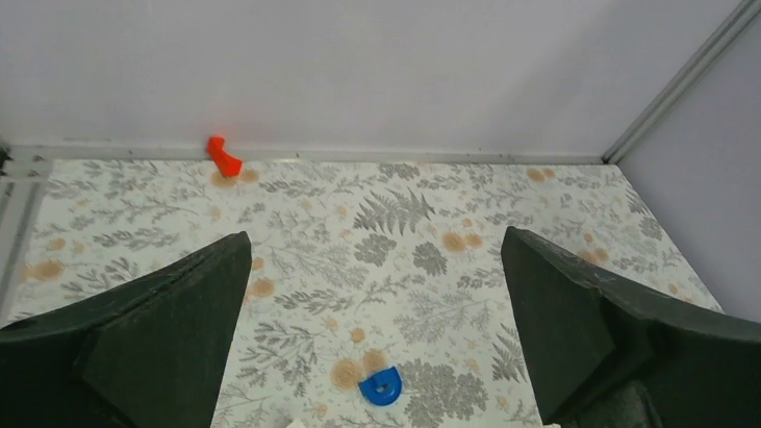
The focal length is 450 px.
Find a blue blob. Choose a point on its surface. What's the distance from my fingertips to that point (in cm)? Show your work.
Where the fingertips would meet: at (376, 239), depth ≈ 14.9 cm
Blue blob: at (382, 385), depth ≈ 55.3 cm
Ahead = object depth - fingertip depth = 55.3 - 14.9 = 40.4 cm
Right of the fingertips ≈ 0.1 cm
Down from the fingertips ≈ 23.3 cm
Distance = sqrt(ahead^2 + right^2 + down^2) = sqrt(40.4^2 + 0.1^2 + 23.3^2) = 46.6 cm
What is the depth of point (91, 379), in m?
0.068
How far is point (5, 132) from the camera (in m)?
0.641
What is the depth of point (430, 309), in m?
0.658
